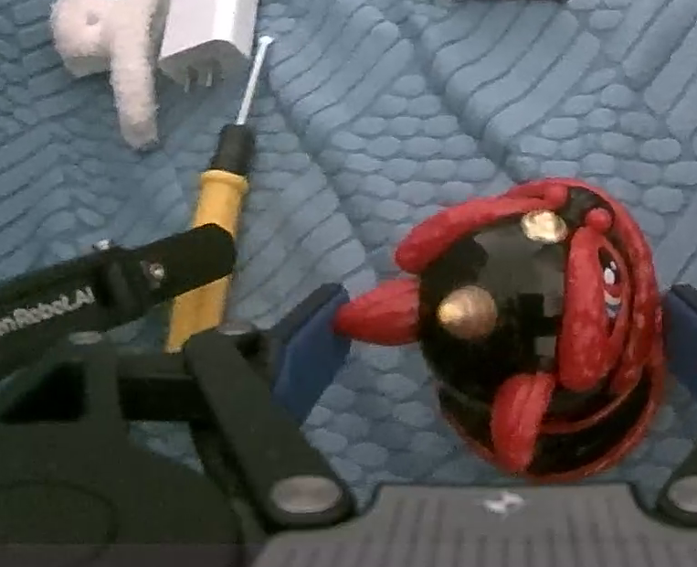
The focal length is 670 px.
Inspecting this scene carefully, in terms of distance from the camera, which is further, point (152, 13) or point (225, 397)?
point (152, 13)

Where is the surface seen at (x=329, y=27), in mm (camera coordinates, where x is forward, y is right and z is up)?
(283, -11, 110)

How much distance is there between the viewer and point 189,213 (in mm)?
290

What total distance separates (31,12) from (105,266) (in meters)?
0.201

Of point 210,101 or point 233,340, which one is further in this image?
point 210,101

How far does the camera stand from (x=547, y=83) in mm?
230

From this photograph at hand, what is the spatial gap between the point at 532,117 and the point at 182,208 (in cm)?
15.5

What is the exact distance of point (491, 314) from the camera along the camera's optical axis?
0.123 metres

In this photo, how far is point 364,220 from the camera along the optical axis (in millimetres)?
250

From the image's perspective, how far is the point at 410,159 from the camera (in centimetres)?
24.8

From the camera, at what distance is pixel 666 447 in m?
0.184

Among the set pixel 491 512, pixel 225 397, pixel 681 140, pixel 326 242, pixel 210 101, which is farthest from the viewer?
pixel 210 101

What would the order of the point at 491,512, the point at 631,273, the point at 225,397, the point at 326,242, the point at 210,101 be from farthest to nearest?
the point at 210,101 > the point at 326,242 > the point at 631,273 > the point at 225,397 > the point at 491,512

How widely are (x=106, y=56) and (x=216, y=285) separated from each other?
0.137 m

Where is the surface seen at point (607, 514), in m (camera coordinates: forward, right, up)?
(0.056, 0.022, -0.022)

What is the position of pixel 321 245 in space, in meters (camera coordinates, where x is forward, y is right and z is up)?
(0.257, -0.010, 0.014)

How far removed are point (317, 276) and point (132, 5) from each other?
16.6cm

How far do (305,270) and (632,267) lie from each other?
0.152m

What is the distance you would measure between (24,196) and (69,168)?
28mm

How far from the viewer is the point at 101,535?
0.058 m

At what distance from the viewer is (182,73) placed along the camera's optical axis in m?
0.302

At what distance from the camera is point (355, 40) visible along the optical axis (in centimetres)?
27.5
